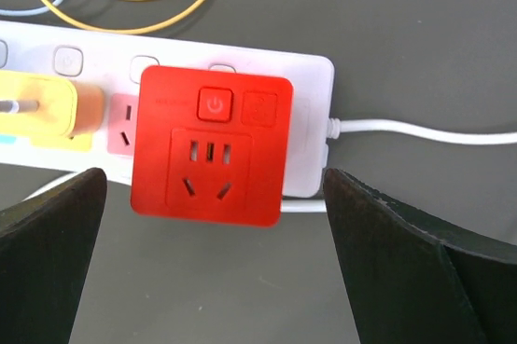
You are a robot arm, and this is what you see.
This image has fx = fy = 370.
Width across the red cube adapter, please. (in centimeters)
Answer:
5.9 cm.
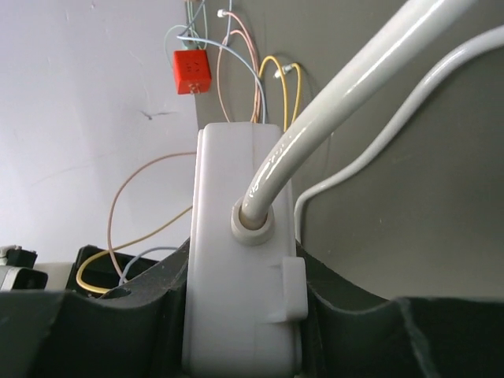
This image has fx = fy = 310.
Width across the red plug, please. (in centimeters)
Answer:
6.4 cm.
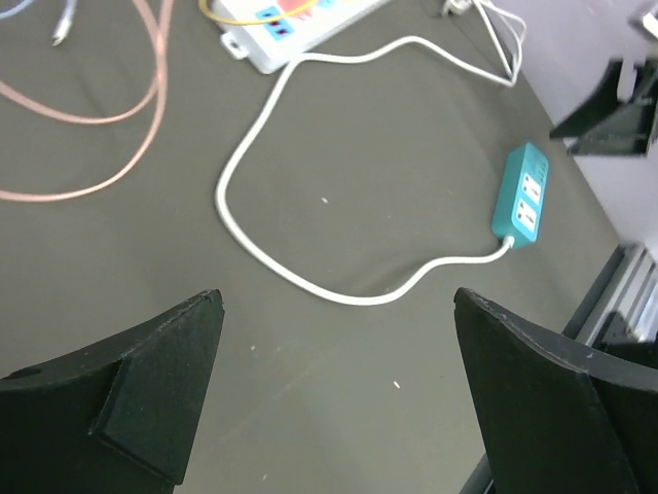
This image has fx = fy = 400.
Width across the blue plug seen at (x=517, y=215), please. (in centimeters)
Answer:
5.6 cm.
